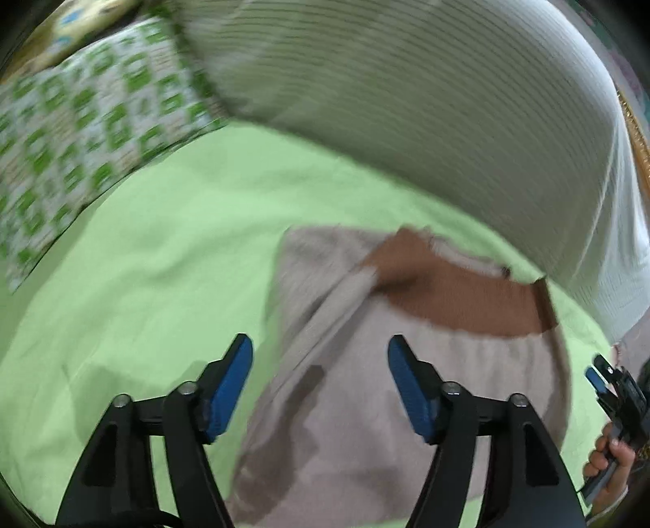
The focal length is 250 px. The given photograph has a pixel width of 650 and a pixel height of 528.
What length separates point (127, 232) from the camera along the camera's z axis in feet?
0.611

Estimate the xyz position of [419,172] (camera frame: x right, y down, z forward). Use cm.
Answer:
(13.3, -13.2, 30.8)

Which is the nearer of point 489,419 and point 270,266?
point 489,419

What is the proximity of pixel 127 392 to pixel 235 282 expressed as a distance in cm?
13.7

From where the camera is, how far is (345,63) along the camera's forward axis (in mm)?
228

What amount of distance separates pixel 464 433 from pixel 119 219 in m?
0.300

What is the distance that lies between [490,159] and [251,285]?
0.296 meters

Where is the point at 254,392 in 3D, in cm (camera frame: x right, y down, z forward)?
(-5.2, 9.4, 16.8)

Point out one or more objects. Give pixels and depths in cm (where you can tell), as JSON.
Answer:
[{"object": "large striped white bolster", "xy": [427, 109], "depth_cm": 23.3}, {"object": "small beige sweater", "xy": [467, 373]}, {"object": "green-and-white patterned pillow", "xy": [81, 122]}, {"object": "green bedsheet", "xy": [162, 260], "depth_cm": 18.3}, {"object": "brown hem band", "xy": [460, 293]}]

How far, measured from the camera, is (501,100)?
16.4 cm

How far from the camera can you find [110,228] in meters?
0.184

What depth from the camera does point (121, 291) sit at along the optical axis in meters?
0.167

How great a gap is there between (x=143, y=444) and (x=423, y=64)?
361 mm

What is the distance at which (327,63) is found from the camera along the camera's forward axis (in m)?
0.228

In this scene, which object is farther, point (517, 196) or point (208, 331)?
point (517, 196)

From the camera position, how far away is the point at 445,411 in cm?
6.7

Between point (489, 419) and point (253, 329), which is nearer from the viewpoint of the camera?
point (489, 419)

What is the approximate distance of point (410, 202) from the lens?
31.1 cm
